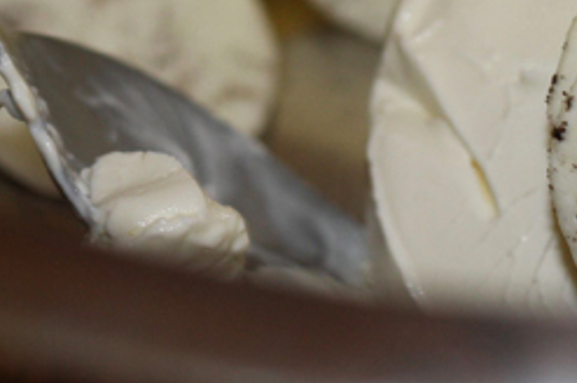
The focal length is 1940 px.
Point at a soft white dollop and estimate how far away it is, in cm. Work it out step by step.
Pixel: (162, 213)
Edge pixels: (85, 171), (244, 258)
Size in the image = √((244 − 85)² + (258 − 171)²) = 181 px
Actual size ≈ 1.7 cm
Distance from the camera = focal length × actual size / size in the image = 1940 × 1.7 / 181 = 18.2 cm
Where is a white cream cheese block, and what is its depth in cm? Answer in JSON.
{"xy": [510, 59], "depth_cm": 19.8}
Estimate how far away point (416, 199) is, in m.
0.198
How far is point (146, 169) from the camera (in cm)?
18.2
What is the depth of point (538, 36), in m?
0.198
